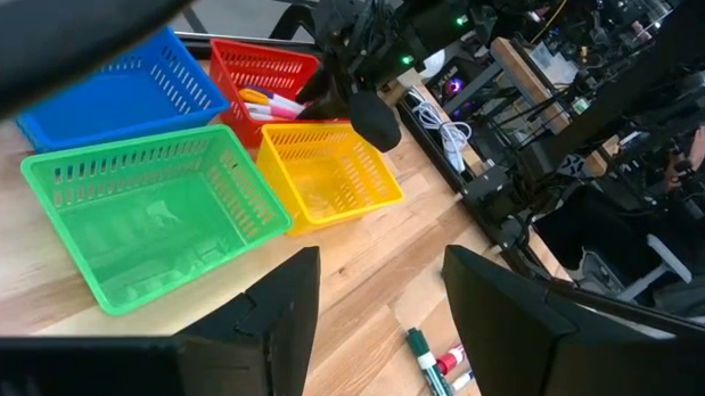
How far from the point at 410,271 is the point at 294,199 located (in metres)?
0.200

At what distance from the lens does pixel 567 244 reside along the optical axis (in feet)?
7.261

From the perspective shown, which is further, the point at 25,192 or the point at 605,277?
the point at 605,277

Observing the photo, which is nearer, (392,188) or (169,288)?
(169,288)

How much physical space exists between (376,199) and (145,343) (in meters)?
0.424

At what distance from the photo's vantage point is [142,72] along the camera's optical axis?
14.69 inches

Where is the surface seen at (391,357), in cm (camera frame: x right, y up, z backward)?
(3.9, -16.3, -37.5)

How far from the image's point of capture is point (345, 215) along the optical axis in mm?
366

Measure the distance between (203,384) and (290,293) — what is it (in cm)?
3.6

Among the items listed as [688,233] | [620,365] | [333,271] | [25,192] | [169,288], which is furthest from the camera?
[688,233]

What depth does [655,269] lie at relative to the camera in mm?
1863

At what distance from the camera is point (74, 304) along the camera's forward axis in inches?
9.61

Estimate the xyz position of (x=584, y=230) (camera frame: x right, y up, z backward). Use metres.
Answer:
(1.345, -0.189, -2.124)

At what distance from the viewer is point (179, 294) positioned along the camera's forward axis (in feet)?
0.945

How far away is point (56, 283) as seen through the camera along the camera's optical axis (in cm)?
24.4

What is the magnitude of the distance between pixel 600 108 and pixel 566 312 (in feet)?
1.689

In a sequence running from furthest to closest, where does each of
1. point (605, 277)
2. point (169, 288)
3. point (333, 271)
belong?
point (605, 277), point (333, 271), point (169, 288)

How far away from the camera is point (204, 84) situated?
13.77 inches

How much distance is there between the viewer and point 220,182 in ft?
1.136

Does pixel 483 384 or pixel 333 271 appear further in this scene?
pixel 333 271

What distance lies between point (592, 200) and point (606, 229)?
172mm

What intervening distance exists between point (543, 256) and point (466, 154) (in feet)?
0.815

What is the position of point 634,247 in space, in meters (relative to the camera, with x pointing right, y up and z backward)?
(1.488, -0.262, -1.925)
